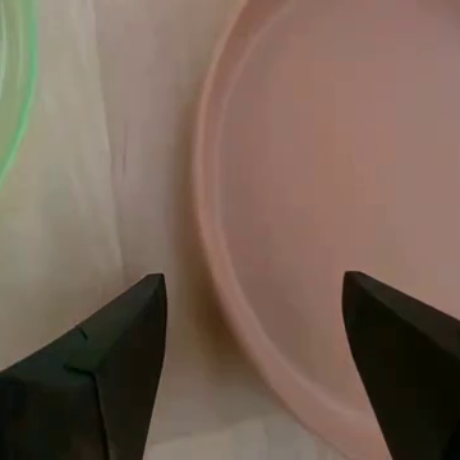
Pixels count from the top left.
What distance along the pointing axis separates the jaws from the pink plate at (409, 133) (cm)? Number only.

5.8

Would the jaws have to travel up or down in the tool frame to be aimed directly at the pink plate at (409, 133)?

up

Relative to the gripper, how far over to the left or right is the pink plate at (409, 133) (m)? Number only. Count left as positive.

-0.061

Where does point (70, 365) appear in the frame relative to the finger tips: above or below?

below

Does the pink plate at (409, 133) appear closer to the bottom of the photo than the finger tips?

no

